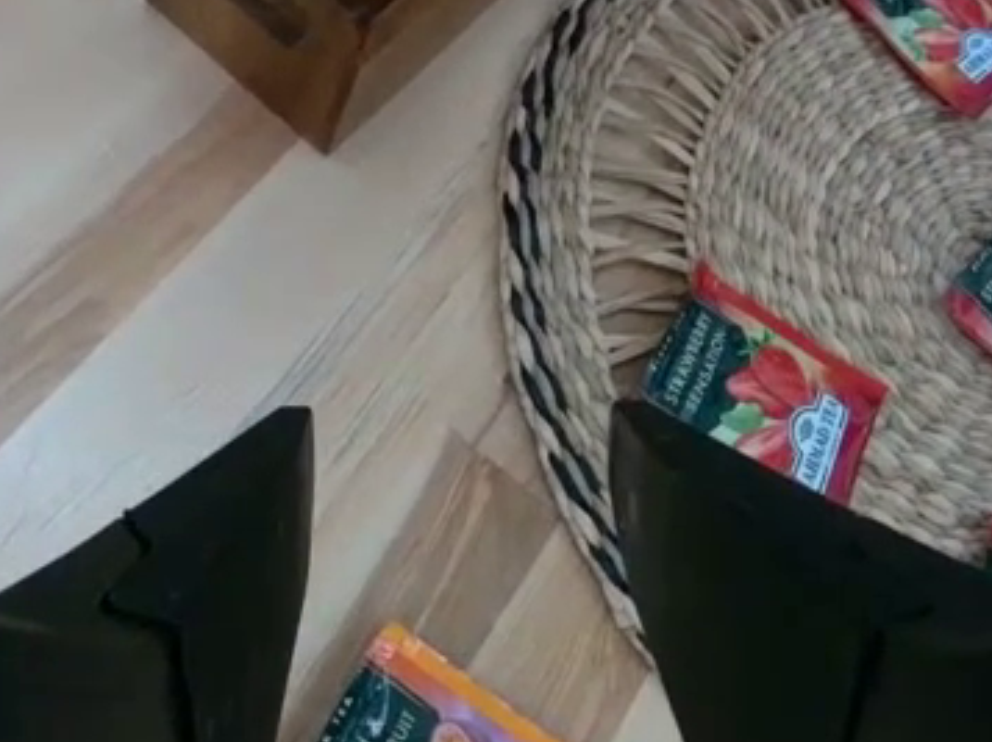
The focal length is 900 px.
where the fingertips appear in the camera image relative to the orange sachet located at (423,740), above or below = above
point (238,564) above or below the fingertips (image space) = below
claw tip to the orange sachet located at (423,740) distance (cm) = 15
